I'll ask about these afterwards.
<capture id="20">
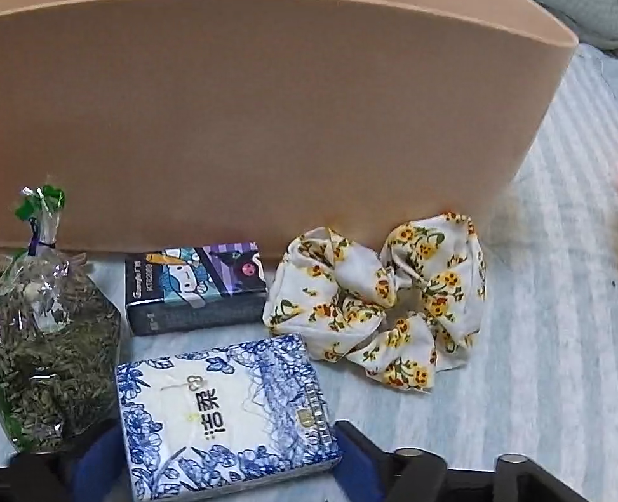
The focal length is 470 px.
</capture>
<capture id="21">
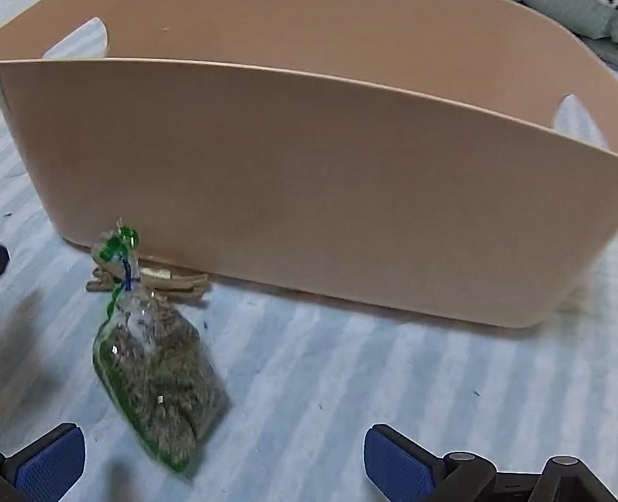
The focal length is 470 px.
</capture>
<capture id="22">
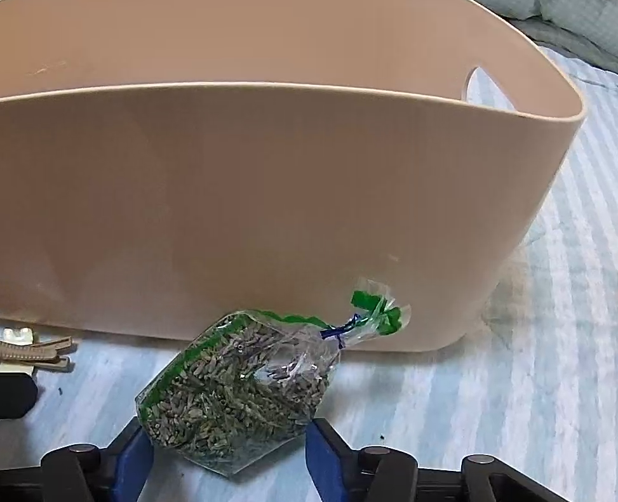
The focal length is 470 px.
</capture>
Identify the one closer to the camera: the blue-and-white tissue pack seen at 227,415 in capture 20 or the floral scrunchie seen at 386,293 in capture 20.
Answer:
the blue-and-white tissue pack
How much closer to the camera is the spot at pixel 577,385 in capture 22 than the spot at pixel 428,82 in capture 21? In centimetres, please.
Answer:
13.0 centimetres
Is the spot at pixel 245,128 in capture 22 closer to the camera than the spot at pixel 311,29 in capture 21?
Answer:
yes
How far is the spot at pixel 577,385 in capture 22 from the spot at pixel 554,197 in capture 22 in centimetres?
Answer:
14.4 centimetres
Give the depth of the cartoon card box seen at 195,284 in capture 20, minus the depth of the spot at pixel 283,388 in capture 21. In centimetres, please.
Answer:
-3.0 centimetres
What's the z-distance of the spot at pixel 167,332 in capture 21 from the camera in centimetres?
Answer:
16.1 centimetres
